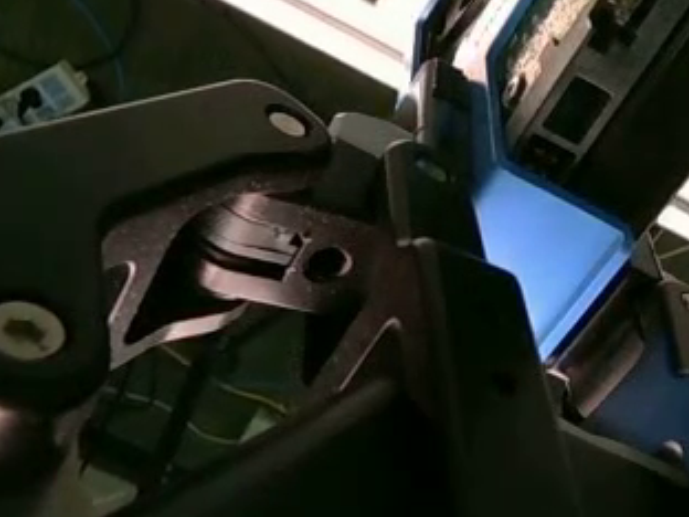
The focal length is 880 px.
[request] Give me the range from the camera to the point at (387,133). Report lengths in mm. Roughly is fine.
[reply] 131
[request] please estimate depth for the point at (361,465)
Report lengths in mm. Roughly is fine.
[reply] 77
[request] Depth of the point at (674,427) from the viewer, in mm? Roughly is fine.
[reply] 102
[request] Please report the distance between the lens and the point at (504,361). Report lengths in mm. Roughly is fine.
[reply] 85
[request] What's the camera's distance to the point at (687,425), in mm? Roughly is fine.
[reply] 99
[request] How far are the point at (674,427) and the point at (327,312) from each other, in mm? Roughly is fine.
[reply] 46
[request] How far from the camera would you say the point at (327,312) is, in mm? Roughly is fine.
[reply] 116
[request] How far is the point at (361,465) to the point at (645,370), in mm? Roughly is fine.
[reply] 55
